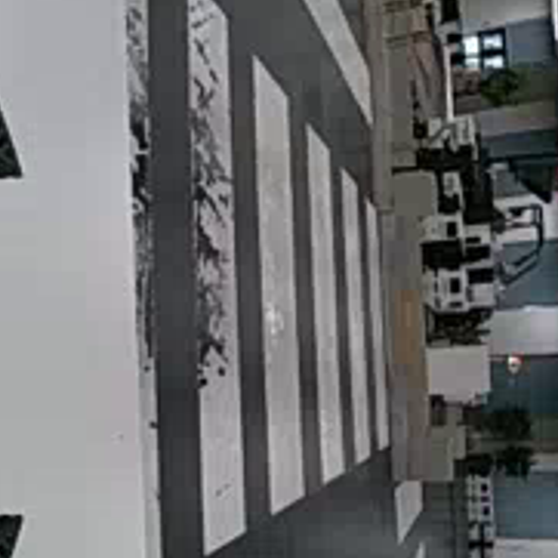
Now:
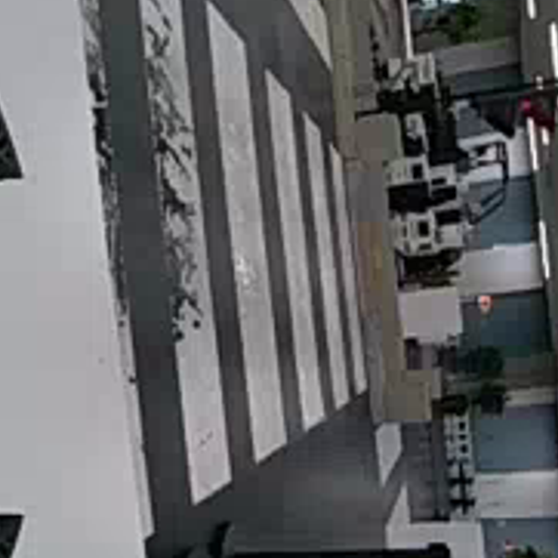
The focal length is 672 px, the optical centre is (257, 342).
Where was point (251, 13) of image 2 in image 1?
[296, 69]
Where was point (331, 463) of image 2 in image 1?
[348, 519]
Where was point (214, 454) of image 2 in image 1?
[230, 505]
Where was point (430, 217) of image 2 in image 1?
[462, 274]
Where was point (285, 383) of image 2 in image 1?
[306, 434]
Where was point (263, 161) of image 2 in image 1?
[299, 213]
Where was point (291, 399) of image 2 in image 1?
[311, 450]
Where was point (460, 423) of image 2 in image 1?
[483, 485]
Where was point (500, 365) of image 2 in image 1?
[527, 427]
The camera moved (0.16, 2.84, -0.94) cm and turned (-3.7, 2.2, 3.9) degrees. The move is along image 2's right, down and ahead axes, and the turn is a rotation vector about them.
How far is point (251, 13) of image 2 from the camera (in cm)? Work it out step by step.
Same point in image 1: (296, 69)
Lens distortion: small
Corrected for the turn = (296, 69) rotated by (3.7, -2.2, -3.9) degrees = (250, 16)
Parallax in y = 16 - 13 = 3 px, too small to triangulate
Depth ≈ 392.7 cm
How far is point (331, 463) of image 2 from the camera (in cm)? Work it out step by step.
Same point in image 1: (348, 519)
Lens distortion: small
Corrected for the turn = (348, 519) rotated by (3.7, -2.2, -3.9) degrees = (331, 467)
Parallax in y = 467 - 463 = 4 px, too small to triangulate
Depth ≈ 472.9 cm
